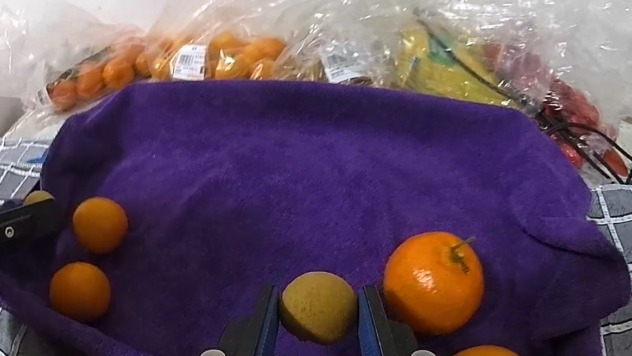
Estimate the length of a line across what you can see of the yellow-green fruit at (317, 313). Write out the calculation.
True size ≈ 2.4 cm
Endpoints: (311, 341), (326, 272)
Size in pixels = √((326 - 311)² + (341 - 272)²) = 71 px
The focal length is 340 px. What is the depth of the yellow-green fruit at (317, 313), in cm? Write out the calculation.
Depth = focal length × true size / size in pixels = 340 × 2.4 / 71 = 11.5 cm
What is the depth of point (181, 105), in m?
0.246
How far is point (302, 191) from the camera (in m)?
0.201
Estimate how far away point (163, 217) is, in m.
0.190
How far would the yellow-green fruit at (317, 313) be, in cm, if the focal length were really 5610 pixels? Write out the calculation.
Depth = focal length × true size / size in pixels = 5610 × 2.4 / 71 = 189.6 cm
